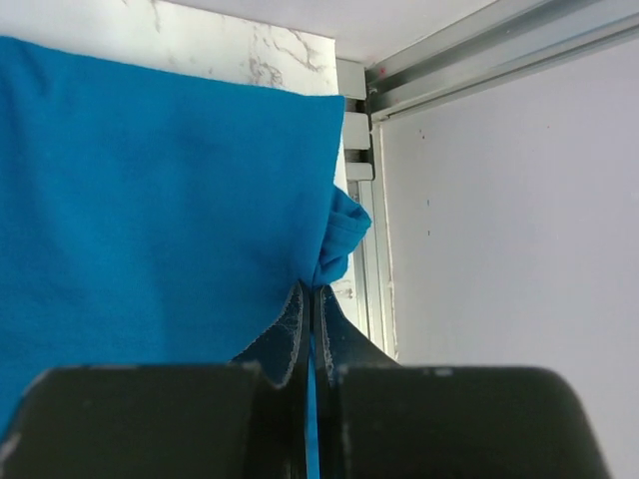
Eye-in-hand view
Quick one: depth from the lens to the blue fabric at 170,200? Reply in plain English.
Approximately 140 millimetres.
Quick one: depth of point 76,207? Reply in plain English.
Approximately 129 millimetres.
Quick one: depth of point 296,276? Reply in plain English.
Approximately 148 millimetres.
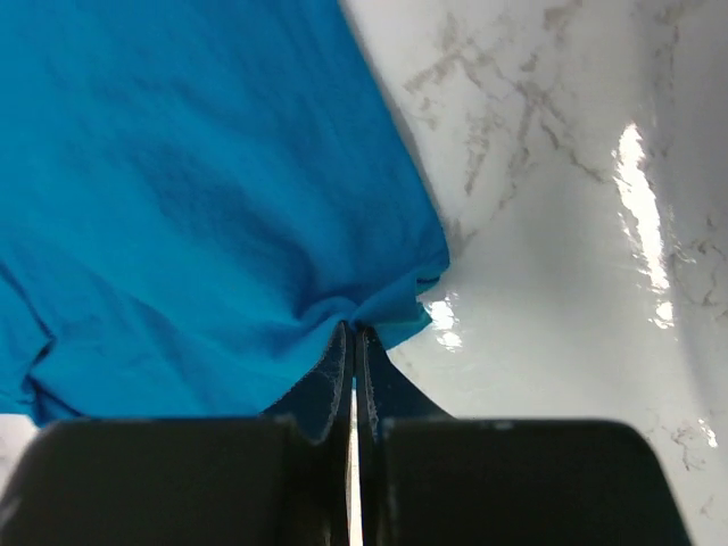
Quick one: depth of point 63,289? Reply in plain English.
Approximately 255 millimetres.
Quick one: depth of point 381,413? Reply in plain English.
Approximately 78 millimetres.
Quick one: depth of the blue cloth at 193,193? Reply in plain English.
Approximately 181 millimetres.
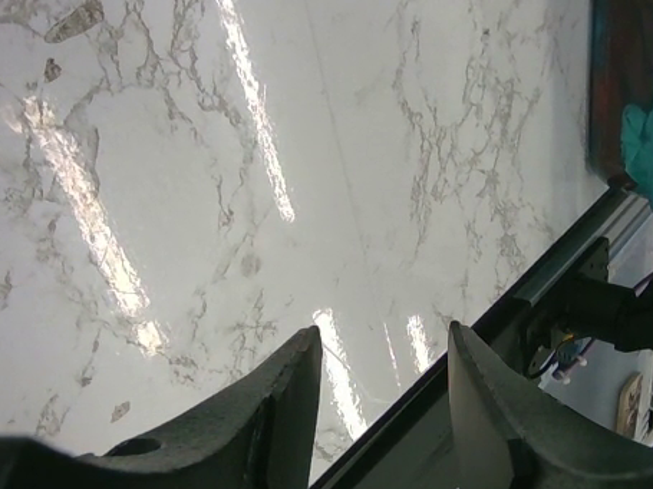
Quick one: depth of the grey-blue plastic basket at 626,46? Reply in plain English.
Approximately 484 millimetres.
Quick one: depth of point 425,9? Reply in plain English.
Approximately 355 millimetres.
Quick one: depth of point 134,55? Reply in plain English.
Approximately 242 millimetres.
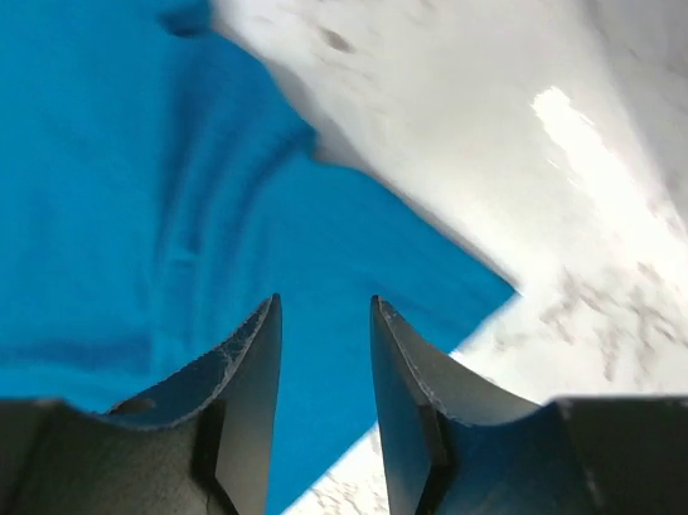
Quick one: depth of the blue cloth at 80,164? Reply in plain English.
Approximately 239 millimetres.
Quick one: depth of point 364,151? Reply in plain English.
Approximately 205 millimetres.
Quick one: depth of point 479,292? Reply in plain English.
Approximately 214 millimetres.
